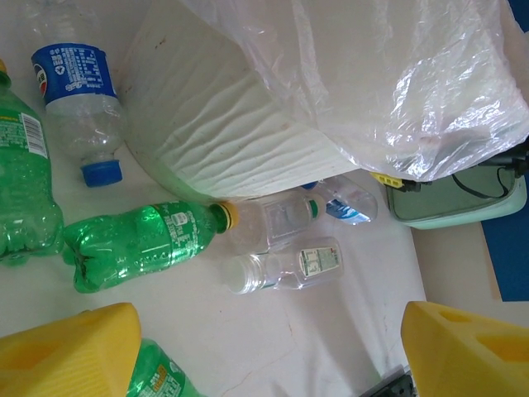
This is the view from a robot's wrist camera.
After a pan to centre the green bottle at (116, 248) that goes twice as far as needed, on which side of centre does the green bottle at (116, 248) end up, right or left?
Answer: Right
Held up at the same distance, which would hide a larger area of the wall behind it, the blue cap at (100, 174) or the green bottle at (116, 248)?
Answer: The green bottle
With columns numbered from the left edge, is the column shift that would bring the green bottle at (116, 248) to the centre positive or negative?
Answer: Positive
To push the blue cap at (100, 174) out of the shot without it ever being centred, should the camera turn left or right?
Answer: Right
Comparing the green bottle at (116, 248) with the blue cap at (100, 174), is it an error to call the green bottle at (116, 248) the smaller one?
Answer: Yes
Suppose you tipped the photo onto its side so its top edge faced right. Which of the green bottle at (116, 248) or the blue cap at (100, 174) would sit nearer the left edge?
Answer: The green bottle
